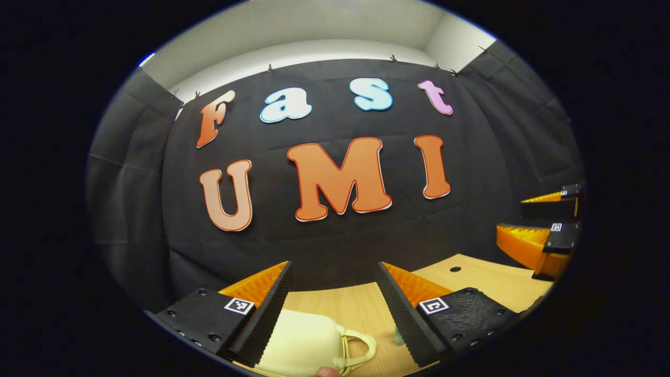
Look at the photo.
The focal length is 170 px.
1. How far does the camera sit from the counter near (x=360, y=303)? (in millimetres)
The counter near (x=360, y=303) sits about 522 millimetres away.
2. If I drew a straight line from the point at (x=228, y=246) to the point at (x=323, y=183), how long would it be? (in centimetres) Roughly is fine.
About 56 centimetres.
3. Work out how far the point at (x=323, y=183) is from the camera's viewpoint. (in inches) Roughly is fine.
I'd estimate 26 inches.
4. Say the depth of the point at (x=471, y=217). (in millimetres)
Somewhere near 699 millimetres.
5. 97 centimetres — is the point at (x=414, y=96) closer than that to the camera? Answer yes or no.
yes
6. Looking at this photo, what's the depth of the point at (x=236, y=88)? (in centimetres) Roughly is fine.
Approximately 63 centimetres.
